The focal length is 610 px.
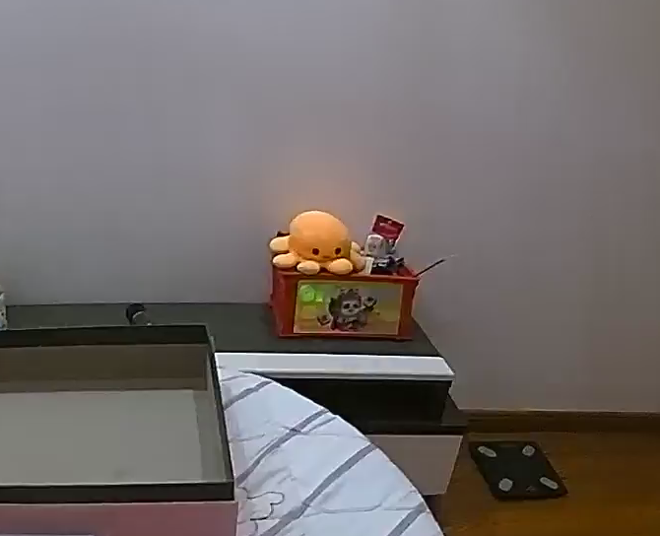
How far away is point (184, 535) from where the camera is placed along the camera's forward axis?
1.110ft

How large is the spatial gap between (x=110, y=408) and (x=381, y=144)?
1174 mm

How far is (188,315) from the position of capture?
1437 mm

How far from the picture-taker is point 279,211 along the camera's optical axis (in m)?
1.522

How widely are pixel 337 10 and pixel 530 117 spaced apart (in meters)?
0.581

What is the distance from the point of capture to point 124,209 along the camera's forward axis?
1431mm

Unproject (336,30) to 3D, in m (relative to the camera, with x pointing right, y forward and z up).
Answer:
(0.050, 1.419, 0.581)

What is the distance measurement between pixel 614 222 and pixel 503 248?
0.411 meters

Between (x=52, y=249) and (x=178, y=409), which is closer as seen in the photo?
(x=178, y=409)

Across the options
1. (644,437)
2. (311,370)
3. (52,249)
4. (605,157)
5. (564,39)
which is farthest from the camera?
(644,437)

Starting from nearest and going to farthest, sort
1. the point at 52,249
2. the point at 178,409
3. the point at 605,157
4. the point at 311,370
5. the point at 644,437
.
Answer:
the point at 178,409
the point at 311,370
the point at 52,249
the point at 605,157
the point at 644,437

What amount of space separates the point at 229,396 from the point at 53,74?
3.618 feet

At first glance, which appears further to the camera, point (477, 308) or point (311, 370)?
point (477, 308)

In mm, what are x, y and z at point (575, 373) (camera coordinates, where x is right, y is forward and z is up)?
(827, 1881, -292)

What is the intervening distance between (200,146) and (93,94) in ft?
0.934

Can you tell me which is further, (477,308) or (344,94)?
(477,308)

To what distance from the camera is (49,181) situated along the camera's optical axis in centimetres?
136.6

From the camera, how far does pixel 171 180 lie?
4.720 ft

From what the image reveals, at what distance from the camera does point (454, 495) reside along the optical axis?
5.031ft

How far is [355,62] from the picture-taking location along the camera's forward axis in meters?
1.454

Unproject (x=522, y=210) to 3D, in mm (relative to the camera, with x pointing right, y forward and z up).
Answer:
(551, 1668, 181)

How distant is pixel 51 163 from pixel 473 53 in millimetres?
1099

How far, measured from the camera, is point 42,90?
1.299 metres
